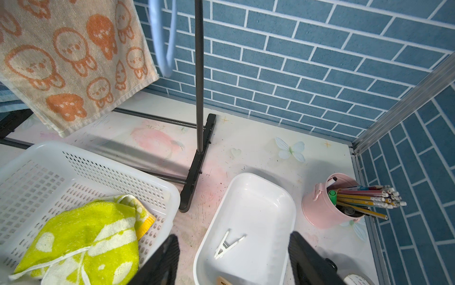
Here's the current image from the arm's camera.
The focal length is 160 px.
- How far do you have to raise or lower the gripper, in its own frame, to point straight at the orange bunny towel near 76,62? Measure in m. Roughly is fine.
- The up/down offset of the orange bunny towel near 76,62 from the tool axis, in the gripper's own frame, is 0.09 m up.
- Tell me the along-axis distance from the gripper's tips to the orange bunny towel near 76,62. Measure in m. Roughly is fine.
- Close to 0.25 m.
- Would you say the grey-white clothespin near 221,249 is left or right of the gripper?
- Pretty sure it's left.
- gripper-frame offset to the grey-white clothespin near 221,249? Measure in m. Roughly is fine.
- Shift 0.02 m left, 0.26 m down and 0.16 m forward.
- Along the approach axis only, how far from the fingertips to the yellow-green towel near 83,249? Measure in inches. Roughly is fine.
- 5 in ahead.
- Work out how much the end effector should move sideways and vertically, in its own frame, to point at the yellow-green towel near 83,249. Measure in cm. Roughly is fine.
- The in-plane displacement from the gripper axis to the yellow-green towel near 83,249 amounts to 28 cm left and 21 cm down.
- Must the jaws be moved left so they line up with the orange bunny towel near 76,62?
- Yes.
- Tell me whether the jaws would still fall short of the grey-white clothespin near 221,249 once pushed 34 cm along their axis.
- No.
